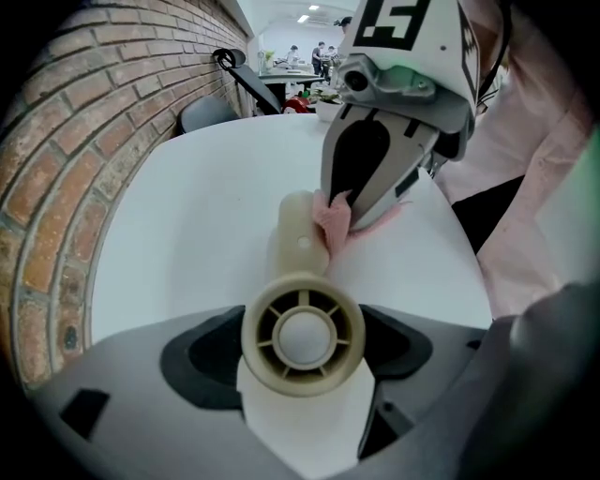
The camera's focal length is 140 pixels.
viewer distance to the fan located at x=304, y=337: 68 millimeters
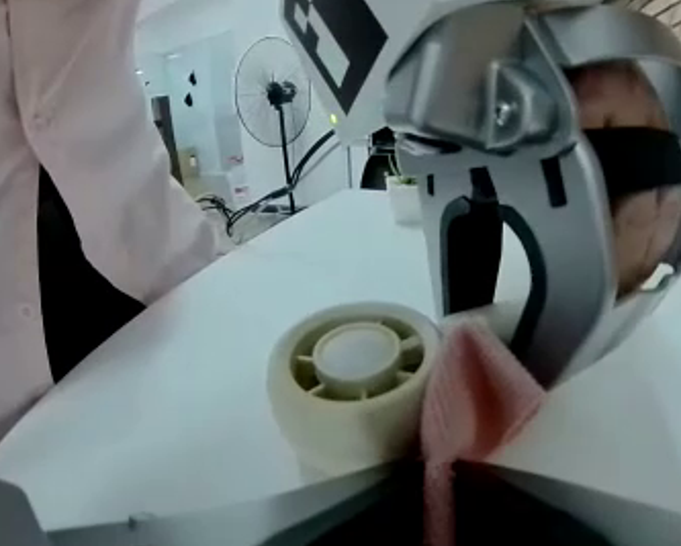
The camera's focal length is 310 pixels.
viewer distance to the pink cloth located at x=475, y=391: 92 millimeters
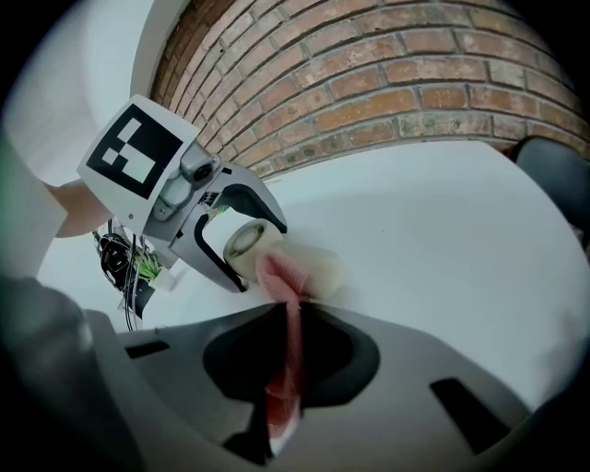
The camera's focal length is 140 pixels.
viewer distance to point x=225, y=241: 283 millimeters
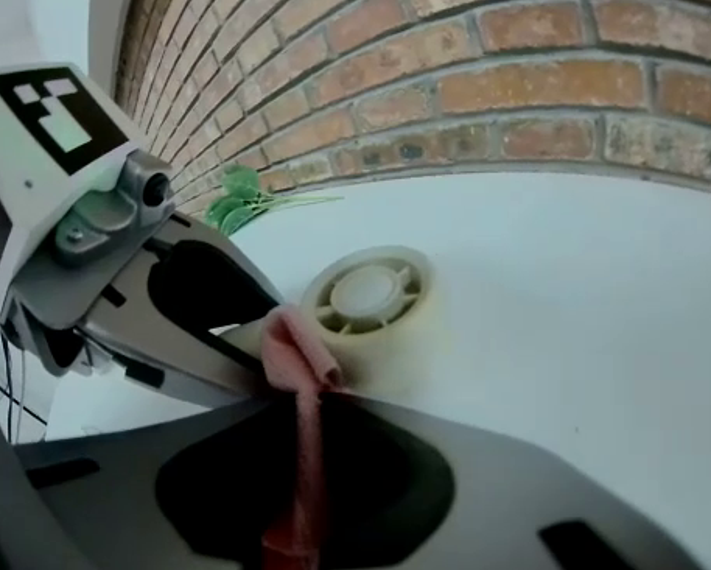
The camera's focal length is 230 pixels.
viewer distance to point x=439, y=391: 108 millimeters
